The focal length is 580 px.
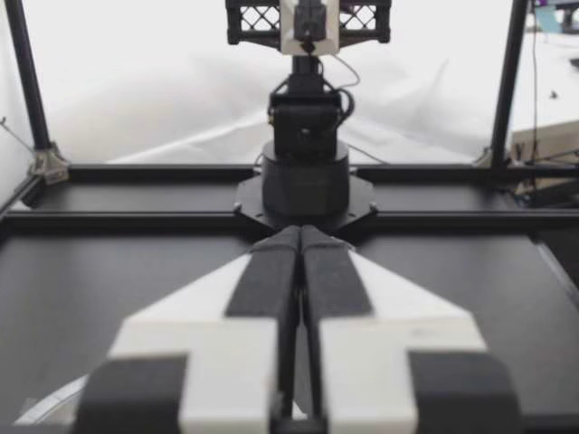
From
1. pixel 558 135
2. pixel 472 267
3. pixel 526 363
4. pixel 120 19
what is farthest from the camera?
pixel 558 135

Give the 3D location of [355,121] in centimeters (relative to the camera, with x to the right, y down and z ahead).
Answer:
(8.9, -17.2, 108.0)

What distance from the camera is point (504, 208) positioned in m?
0.826

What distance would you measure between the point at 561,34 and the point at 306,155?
127.9 centimetres

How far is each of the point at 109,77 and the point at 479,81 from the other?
0.606 m

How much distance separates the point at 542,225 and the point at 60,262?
2.051ft

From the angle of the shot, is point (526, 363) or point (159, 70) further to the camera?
point (159, 70)

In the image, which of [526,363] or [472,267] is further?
[472,267]

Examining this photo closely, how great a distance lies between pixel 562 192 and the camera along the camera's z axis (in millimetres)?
893

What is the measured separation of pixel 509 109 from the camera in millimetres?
888

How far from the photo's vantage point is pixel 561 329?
0.592m

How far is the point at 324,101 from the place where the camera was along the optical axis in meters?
0.690

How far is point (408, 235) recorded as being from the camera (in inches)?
29.95

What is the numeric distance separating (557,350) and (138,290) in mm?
447

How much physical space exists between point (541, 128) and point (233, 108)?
0.566 m

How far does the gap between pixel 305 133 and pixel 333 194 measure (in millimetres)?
92

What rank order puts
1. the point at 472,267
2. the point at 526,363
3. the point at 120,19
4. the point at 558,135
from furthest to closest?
the point at 558,135 → the point at 120,19 → the point at 472,267 → the point at 526,363

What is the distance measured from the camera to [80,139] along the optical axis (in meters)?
0.959

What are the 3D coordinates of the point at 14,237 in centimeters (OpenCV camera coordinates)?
(-38.5, 3.1, 75.8)

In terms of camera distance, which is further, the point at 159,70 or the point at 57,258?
the point at 159,70

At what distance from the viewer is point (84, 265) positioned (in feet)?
2.292

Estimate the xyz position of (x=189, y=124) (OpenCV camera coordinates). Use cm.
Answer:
(-20.9, -15.9, 102.4)

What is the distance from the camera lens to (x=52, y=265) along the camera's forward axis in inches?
27.50
